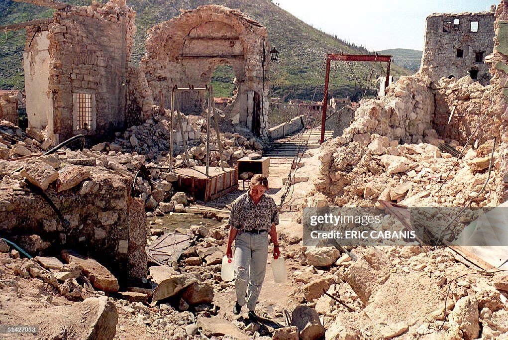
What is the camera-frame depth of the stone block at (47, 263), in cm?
458.2
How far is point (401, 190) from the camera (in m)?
6.965
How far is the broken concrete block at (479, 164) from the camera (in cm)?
601.6
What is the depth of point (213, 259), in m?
7.059
